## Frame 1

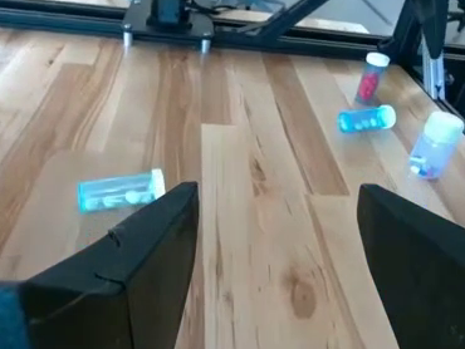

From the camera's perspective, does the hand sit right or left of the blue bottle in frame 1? Left.
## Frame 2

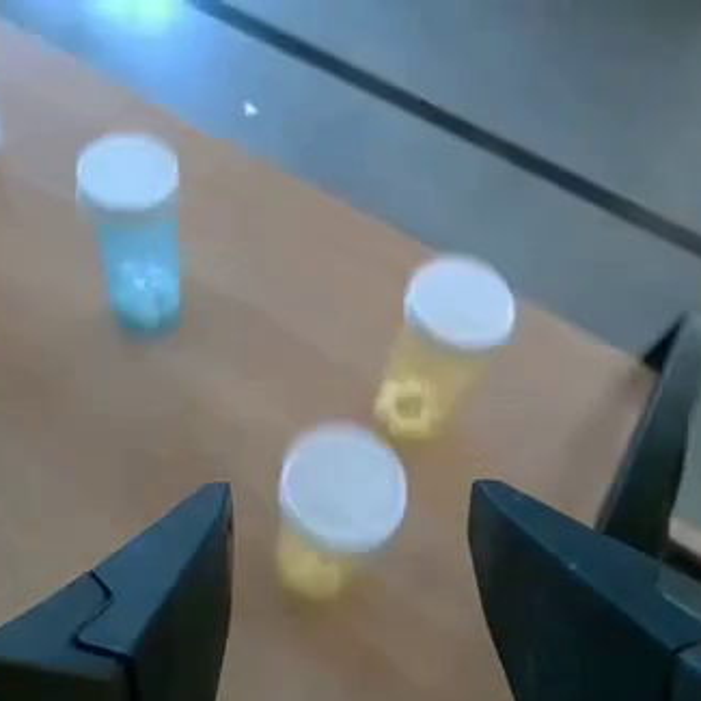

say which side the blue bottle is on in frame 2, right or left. Left.
